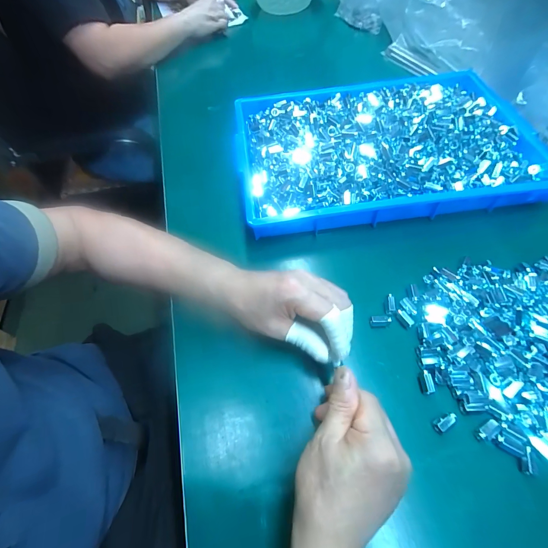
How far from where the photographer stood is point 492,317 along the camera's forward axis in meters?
0.326

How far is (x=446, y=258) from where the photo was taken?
1.246ft

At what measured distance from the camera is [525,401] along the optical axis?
0.289 metres

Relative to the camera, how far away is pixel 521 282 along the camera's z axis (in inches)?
13.52

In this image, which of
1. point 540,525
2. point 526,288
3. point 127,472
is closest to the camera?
point 540,525

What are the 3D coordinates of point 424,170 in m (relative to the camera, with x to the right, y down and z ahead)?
(0.197, -0.136, 0.397)

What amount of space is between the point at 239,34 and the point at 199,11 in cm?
13.1

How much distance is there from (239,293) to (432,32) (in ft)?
2.230

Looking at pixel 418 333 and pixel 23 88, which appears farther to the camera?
pixel 23 88

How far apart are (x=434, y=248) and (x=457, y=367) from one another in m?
0.152

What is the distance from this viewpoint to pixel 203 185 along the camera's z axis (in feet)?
2.750

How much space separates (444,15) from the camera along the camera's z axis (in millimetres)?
564

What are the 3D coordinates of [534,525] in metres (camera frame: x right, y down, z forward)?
(0.219, 0.212, 0.259)

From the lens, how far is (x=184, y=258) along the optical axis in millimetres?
338

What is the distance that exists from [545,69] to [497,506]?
0.559m

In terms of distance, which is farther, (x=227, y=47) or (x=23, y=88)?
(x=23, y=88)

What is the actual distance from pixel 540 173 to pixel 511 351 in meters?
0.264

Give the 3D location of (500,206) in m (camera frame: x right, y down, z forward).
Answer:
(0.315, -0.094, 0.423)

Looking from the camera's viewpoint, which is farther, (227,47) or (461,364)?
(227,47)

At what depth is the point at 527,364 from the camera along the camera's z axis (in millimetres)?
300

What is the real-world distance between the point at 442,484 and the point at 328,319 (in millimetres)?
176

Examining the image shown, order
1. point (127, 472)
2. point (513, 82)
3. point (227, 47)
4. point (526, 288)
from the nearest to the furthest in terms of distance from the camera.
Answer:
point (526, 288) < point (127, 472) < point (513, 82) < point (227, 47)

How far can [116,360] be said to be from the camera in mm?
485
